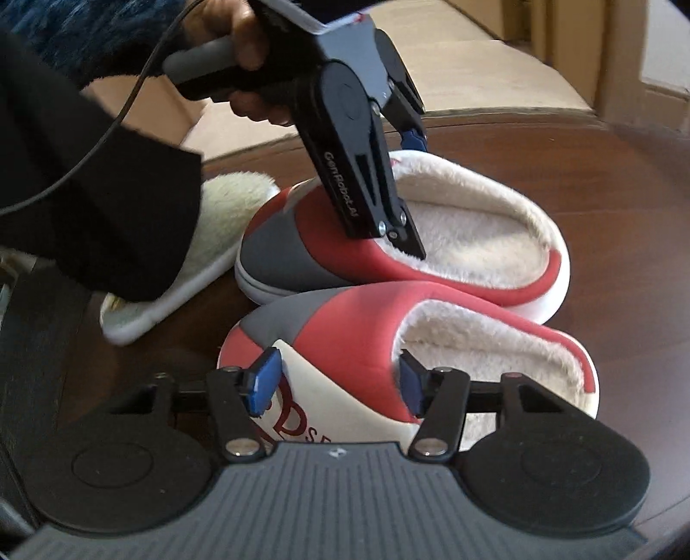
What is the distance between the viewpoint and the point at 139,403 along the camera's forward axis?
74mm

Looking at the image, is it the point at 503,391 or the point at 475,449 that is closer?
the point at 475,449

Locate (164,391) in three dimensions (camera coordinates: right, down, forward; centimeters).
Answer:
(-4.7, 3.0, 7.6)

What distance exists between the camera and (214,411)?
7.1 cm

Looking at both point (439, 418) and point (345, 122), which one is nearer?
point (439, 418)

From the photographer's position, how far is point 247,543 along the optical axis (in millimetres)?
35

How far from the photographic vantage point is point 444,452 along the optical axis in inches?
2.17

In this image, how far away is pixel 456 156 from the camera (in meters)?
0.319

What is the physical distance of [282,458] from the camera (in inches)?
2.20

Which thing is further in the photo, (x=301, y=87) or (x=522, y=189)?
(x=522, y=189)

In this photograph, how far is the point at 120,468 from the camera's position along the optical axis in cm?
4.5

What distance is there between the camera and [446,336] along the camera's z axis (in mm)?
135

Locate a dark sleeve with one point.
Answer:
[98, 206]

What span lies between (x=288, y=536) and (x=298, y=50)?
143 millimetres

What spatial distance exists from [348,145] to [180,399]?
10.3 centimetres

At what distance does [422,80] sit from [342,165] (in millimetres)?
431

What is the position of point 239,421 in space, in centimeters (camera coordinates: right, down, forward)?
(-2.2, 3.2, 6.8)

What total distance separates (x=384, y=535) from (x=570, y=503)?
33 millimetres
